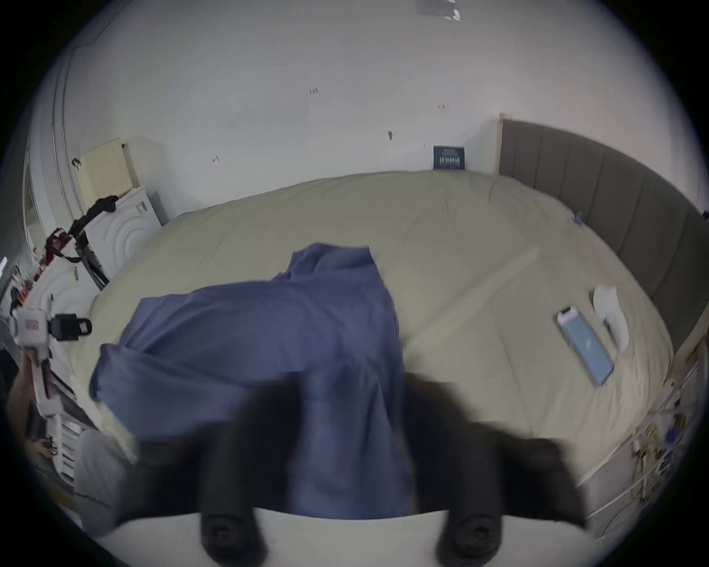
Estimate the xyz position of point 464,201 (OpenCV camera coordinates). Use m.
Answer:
(0.319, -0.240, 0.529)

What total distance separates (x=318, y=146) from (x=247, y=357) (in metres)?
1.023

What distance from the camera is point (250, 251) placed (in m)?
0.468

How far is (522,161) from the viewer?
60.8 centimetres

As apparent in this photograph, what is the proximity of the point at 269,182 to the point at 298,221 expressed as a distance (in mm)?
677

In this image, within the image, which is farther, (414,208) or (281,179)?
(281,179)

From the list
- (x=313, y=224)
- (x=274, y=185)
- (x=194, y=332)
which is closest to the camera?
(x=194, y=332)

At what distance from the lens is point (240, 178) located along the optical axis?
0.979m

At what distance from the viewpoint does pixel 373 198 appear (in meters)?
0.617

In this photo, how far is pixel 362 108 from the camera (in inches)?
30.07

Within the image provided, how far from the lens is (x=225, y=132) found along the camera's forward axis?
793 millimetres

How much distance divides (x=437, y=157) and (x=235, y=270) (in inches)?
41.21

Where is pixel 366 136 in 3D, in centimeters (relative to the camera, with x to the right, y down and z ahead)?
(5.9, -71.9, 85.8)

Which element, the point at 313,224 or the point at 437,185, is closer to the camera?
the point at 313,224

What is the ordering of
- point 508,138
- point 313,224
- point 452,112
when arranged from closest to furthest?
point 313,224, point 508,138, point 452,112

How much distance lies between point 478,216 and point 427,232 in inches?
6.74

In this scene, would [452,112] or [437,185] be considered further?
[452,112]

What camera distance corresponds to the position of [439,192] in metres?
0.599

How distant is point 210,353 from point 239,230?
1.563 feet

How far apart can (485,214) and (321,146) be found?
2.745 ft

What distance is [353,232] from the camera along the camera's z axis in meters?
0.462

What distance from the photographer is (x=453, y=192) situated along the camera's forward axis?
0.592 meters

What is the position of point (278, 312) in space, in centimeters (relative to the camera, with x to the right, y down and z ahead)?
(-10.1, 3.8, 26.3)
